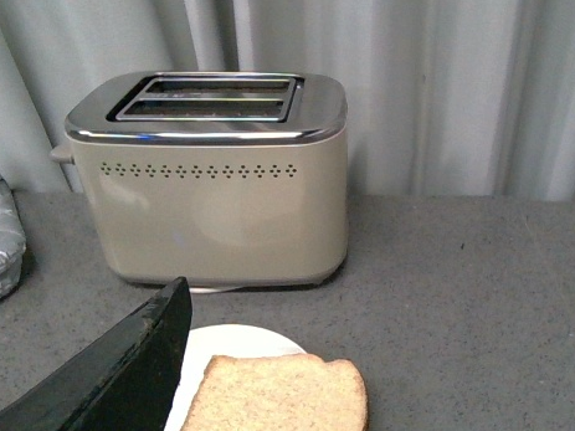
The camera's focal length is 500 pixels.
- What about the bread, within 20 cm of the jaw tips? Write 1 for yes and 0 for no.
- 0
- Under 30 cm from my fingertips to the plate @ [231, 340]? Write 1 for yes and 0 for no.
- 0
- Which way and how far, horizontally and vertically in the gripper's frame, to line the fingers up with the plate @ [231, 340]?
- 10.8 cm left, 27.2 cm down
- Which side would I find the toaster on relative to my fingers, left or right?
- left
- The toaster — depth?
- approximately 42.2 cm
